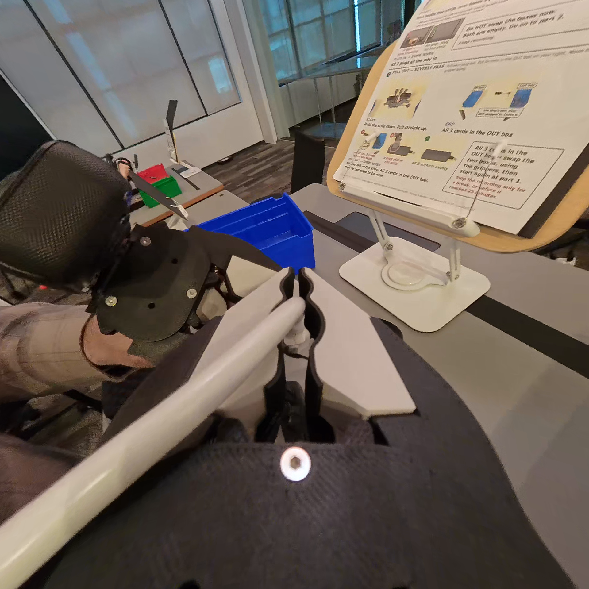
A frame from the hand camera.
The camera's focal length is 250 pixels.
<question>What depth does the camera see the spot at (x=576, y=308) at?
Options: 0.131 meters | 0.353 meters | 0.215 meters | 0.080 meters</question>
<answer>0.353 meters</answer>
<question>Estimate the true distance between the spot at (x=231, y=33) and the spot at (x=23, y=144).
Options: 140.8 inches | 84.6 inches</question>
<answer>140.8 inches</answer>
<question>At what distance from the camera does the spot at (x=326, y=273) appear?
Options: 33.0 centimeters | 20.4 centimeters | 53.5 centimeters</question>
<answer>53.5 centimeters</answer>
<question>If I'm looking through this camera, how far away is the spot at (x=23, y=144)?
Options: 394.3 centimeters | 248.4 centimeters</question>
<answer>248.4 centimeters</answer>
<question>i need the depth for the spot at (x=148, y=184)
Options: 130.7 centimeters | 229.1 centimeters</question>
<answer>130.7 centimeters</answer>
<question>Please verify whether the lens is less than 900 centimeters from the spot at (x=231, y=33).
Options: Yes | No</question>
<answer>Yes</answer>
